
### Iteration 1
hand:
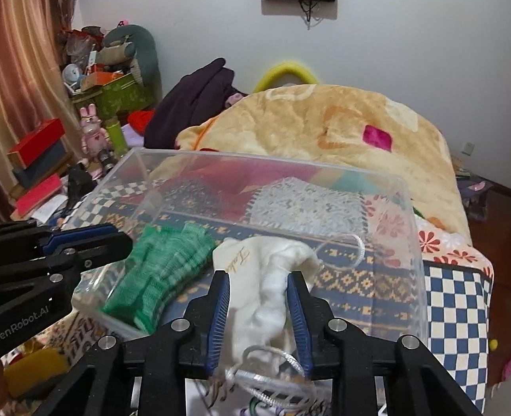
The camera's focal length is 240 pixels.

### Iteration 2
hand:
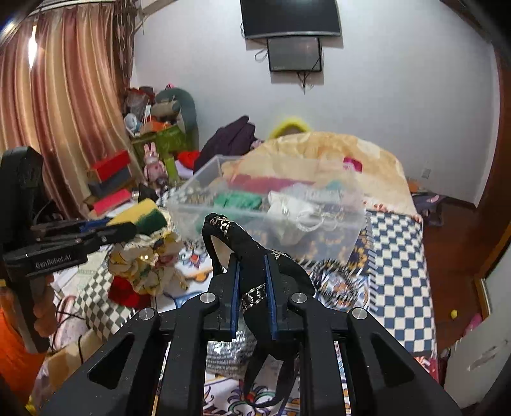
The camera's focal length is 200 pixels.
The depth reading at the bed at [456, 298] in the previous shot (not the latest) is 158mm.
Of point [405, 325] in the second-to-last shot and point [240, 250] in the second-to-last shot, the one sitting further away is point [240, 250] in the second-to-last shot.
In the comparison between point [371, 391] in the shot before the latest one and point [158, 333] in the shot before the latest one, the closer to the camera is point [371, 391] in the shot before the latest one.
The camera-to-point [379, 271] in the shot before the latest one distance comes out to 182mm.
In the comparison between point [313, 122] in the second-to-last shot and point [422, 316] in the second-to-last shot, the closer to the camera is point [422, 316] in the second-to-last shot.
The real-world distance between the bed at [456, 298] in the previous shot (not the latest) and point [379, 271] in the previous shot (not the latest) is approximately 92mm.
